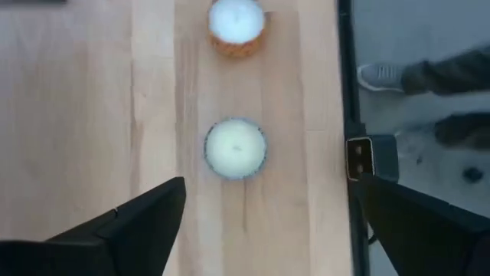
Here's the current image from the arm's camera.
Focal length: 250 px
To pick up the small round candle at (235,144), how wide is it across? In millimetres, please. 60 millimetres.
